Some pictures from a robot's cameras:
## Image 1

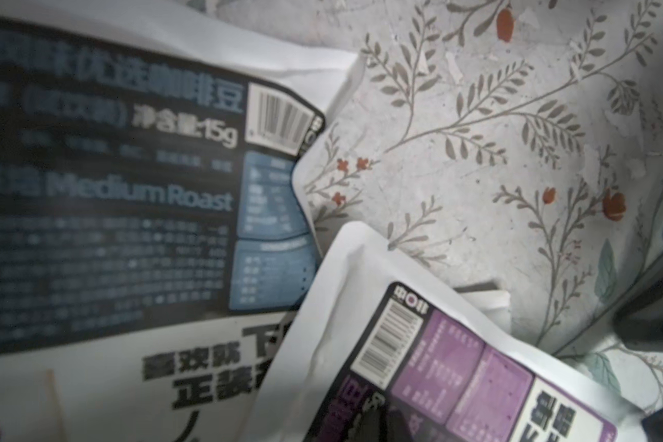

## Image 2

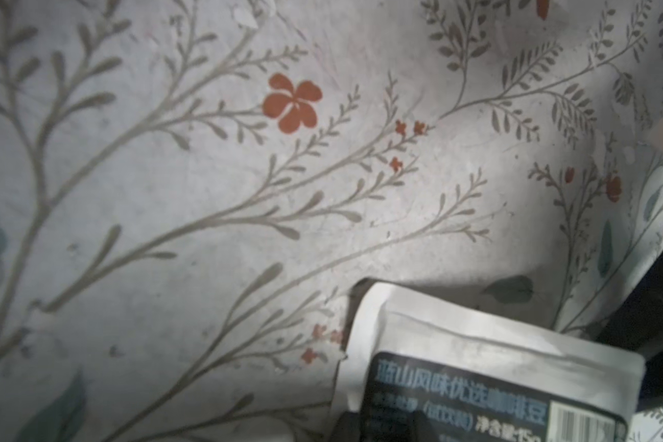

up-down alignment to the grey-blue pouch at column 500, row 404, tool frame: Up: 7 mm.
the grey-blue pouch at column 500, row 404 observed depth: 93 mm.
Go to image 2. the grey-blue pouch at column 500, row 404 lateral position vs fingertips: Right: 33 mm.
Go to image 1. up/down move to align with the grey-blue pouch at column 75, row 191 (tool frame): Up: 65 mm.
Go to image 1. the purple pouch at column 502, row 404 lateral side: Right.
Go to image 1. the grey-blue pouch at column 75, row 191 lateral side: Left.
